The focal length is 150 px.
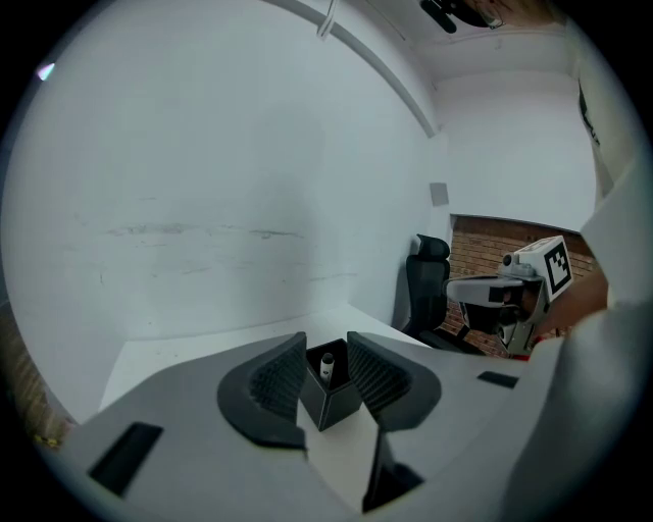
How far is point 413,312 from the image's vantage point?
85.1 cm

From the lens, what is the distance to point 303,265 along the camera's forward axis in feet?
1.589

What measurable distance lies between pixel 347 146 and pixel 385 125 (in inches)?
14.37

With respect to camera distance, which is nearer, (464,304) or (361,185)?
(464,304)

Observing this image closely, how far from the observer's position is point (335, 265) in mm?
569

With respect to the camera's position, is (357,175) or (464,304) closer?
(464,304)

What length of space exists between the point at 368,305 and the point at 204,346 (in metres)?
0.710

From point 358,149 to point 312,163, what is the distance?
0.812ft

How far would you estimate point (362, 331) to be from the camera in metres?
0.463

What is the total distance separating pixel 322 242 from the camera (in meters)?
0.514

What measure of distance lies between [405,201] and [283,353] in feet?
3.255

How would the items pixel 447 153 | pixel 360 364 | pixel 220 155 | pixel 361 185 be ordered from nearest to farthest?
pixel 360 364
pixel 220 155
pixel 361 185
pixel 447 153

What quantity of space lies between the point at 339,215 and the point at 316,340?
1.358 ft

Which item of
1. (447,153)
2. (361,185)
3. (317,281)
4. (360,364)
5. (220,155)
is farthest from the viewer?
(447,153)

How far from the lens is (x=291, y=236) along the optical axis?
0.439 meters

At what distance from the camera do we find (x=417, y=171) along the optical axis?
0.910 m

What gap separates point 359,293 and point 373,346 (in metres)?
0.637

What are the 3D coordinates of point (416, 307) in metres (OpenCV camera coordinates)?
(0.553, 0.304, 0.862)

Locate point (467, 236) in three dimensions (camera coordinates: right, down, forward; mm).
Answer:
(1269, -208, 1110)

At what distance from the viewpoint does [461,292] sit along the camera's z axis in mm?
158

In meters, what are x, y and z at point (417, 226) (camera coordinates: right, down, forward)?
(0.652, -0.234, 1.016)

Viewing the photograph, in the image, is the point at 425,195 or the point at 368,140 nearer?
the point at 368,140

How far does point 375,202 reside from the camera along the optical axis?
65.9 cm
